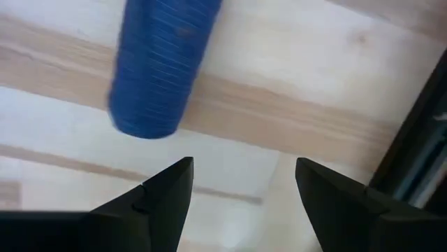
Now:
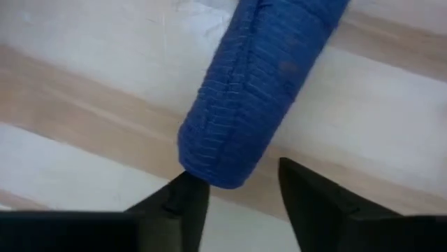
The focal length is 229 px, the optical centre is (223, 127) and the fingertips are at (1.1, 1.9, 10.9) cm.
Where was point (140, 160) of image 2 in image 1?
[85, 97]
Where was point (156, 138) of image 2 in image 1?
[96, 75]
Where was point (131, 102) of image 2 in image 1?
[64, 40]
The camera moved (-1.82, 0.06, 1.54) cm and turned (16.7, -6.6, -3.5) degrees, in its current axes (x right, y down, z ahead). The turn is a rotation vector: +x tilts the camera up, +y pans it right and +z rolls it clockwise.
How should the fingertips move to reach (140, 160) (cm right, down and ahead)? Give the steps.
Match in image 1: (85, 97)
Lens distortion: small
Without the rotation = (85, 97) rotated by (-16.7, 6.6, 3.5) degrees = (119, 157)
Parallax in x = 119 - 140 = -21 px
Pixels from centre = 119 - 223 = -104 px
Depth = (focal length * move right - pixels from centre * move ahead) / parallax = (229 * (-1.82) - (-104) * 1.54) / (-21) = (-416.78 - (-160.16)) / (-21) = -256.62 / (-21) = 12.2 cm
Right of the camera = (x - centre x) * depth / focal length = (140 - 223) * 12.2 / 229 = -4.4 cm
Down from the camera = (y - centre y) * depth / focal length = (160 - 127) * 12.2 / 229 = 1.8 cm
Offset = (right, down, depth) - fingertips = (-4.4, 1.8, 12.2) - (1.1, 1.9, 10.9) = (-5.5, -0.1, 1.3) cm
Between the fingers? no
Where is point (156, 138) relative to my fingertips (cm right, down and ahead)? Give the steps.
Match in image 1: (96, 75)
Lens distortion: small
Without the rotation = (96, 75) rotated by (-16.7, 6.6, 3.5) degrees = (133, 137)
Parallax in x = 133 - 156 = -23 px
Pixels from centre = 133 - 223 = -90 px
Depth = (focal length * move right - pixels from centre * move ahead) / parallax = (229 * (-1.82) - (-90) * 1.54) / (-23) = (-416.78 - (-138.6)) / (-23) = -278.18 / (-23) = 12.1 cm
Right of the camera = (x - centre x) * depth / focal length = (156 - 223) * 12.1 / 229 = -3.5 cm
Down from the camera = (y - centre y) * depth / focal length = (138 - 127) * 12.1 / 229 = 0.6 cm
Offset = (right, down, depth) - fingertips = (-3.5, 0.6, 12.1) - (1.1, 1.9, 10.9) = (-4.6, -1.3, 1.2) cm
Between the fingers? no
